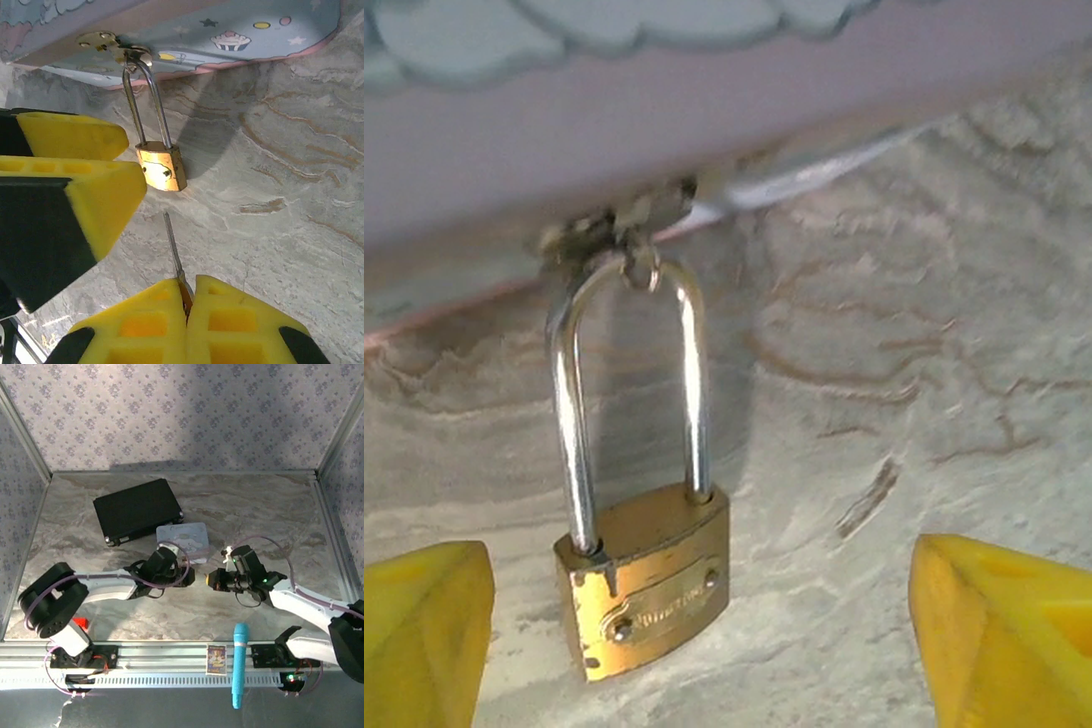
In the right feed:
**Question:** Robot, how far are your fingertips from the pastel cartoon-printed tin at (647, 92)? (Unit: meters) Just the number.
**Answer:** 0.067

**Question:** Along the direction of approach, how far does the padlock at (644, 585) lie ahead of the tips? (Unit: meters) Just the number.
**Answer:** 0.007

